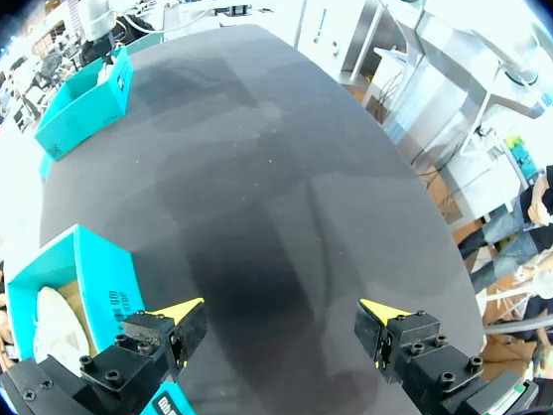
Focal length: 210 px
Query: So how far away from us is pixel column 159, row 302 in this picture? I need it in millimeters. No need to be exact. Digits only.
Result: 271
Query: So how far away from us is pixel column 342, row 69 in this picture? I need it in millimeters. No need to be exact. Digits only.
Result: 1945
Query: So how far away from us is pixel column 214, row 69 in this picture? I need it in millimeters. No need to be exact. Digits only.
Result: 557
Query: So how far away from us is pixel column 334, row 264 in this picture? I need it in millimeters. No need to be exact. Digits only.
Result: 327
